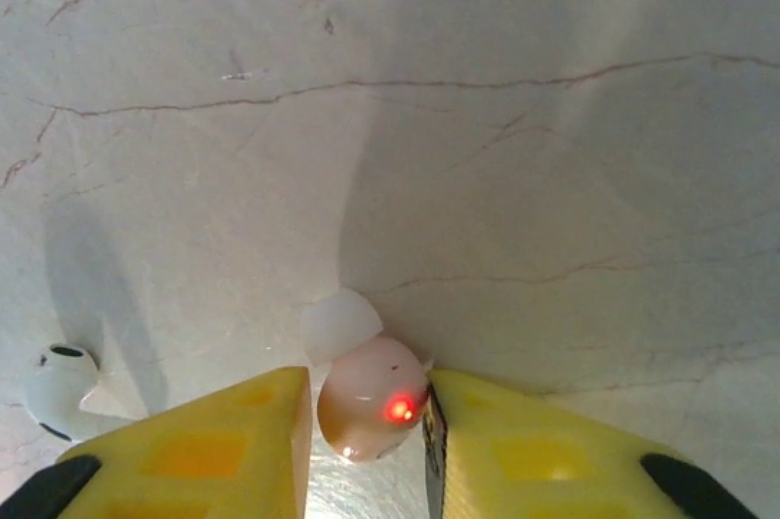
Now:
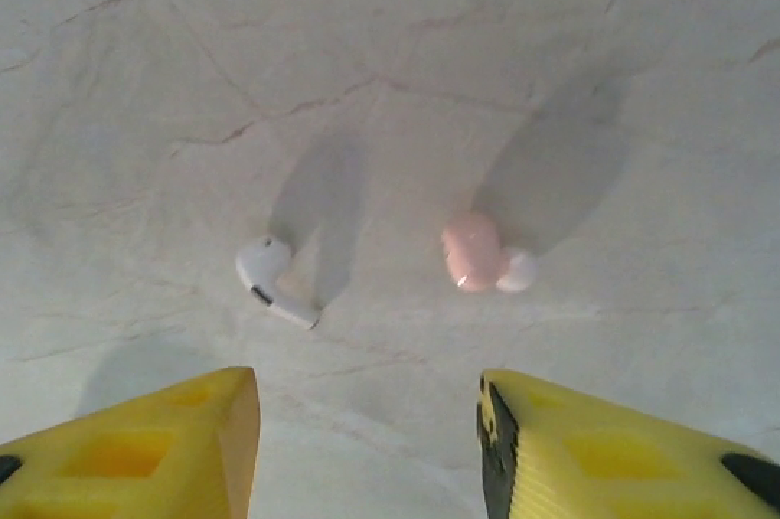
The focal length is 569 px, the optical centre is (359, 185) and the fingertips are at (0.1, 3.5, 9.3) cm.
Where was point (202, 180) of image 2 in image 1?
out of view
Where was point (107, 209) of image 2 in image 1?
out of view
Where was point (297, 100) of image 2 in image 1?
[3, 167]
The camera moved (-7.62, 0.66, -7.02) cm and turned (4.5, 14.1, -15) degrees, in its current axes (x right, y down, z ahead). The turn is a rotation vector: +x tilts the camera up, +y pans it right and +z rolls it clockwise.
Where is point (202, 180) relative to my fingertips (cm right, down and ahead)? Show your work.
Same point in image 1: out of view, so can't triangulate
Depth ~ 17.7 cm
Right of the camera = (x - centre x) * depth / focal length = (202 - 359) * 17.7 / 569 = -4.9 cm
Down from the camera = (y - centre y) * depth / focal length = (180 - 185) * 17.7 / 569 = -0.2 cm
From the fingertips = (right, down, depth) - fingertips = (-4.9, -0.2, 17.7) - (0.1, 3.5, 9.3) = (-5.0, -3.7, 8.4) cm
Between the fingers? no
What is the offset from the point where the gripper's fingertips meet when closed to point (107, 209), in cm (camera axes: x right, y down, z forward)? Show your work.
Same point in image 1: out of view, so can't triangulate
Depth ~ 18.9 cm
Right of the camera = (x - centre x) * depth / focal length = (107 - 359) * 18.9 / 569 = -8.4 cm
Down from the camera = (y - centre y) * depth / focal length = (209 - 185) * 18.9 / 569 = 0.8 cm
From the fingertips = (right, down, depth) - fingertips = (-8.4, 0.8, 18.9) - (0.1, 3.5, 9.3) = (-8.5, -2.7, 9.6) cm
Between the fingers? no
